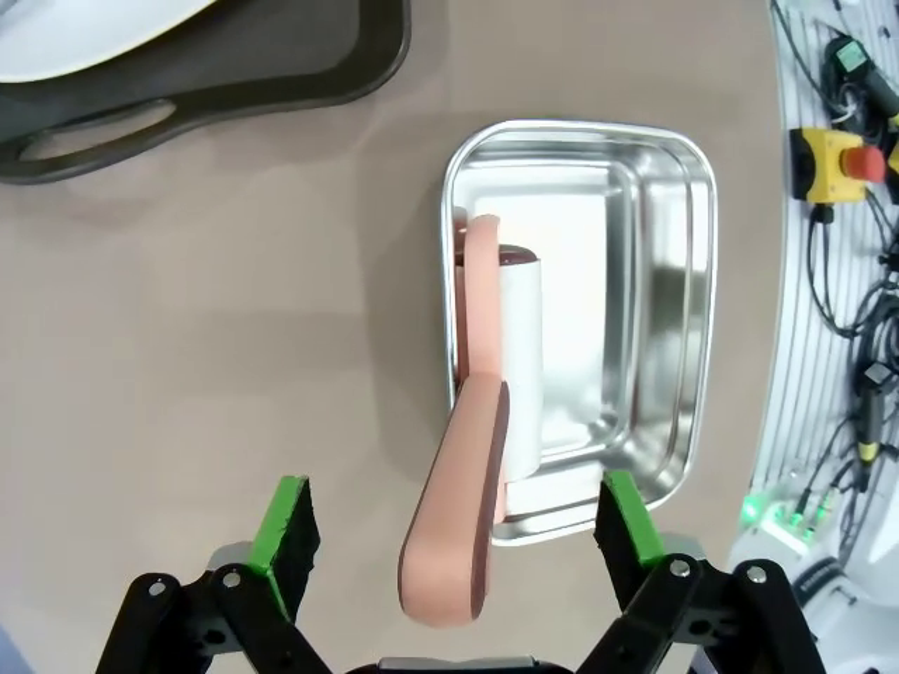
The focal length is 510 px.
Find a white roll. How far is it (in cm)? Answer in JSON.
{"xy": [520, 273], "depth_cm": 20.0}
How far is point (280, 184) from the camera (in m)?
0.21
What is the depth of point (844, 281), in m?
0.51
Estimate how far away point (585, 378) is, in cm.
27.6
